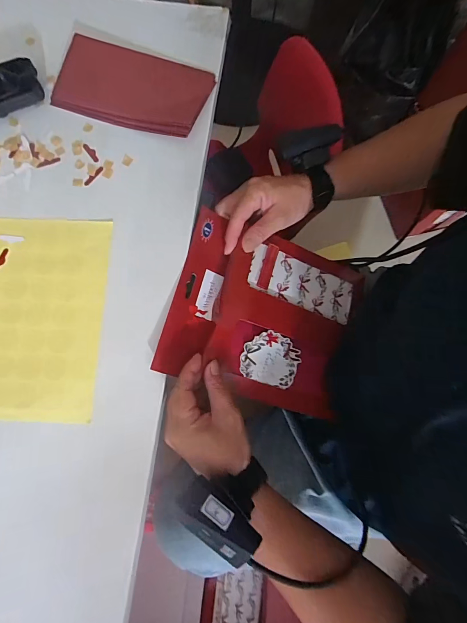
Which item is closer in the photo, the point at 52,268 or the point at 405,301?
the point at 52,268

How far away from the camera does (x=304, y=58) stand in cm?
50.2

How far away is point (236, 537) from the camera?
250 mm

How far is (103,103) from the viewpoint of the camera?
1.264ft

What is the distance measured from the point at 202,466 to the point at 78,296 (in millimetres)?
215

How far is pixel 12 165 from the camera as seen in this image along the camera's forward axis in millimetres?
375

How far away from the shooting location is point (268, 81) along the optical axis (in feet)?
1.811

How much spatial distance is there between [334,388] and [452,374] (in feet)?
0.397

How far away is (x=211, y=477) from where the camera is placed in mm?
283

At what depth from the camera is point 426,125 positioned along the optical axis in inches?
13.71

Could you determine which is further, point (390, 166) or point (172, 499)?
point (172, 499)

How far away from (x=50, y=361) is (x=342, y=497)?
0.374 meters

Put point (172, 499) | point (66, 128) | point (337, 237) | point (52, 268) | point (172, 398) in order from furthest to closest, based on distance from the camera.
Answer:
1. point (337, 237)
2. point (172, 499)
3. point (66, 128)
4. point (52, 268)
5. point (172, 398)

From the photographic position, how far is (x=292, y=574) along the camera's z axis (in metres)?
0.256

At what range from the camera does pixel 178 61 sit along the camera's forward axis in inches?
15.86

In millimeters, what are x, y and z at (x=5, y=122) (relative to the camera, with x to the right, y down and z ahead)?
(-271, -225, 384)

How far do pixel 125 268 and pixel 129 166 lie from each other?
122 millimetres

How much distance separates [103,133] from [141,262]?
170 mm

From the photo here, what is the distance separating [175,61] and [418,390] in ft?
1.584

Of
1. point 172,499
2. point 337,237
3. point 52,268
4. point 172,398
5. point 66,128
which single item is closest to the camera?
point 172,398

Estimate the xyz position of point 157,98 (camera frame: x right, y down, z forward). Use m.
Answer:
(-0.090, -0.250, 0.380)

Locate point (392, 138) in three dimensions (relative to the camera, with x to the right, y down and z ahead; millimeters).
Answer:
(177, -193, 359)

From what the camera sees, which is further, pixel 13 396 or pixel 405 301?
pixel 405 301
